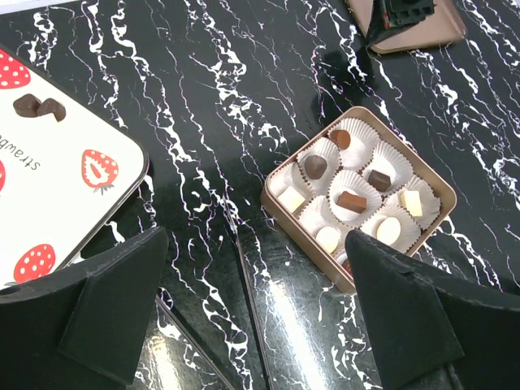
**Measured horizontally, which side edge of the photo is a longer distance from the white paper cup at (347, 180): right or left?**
left

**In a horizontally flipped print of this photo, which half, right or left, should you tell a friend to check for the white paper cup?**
left

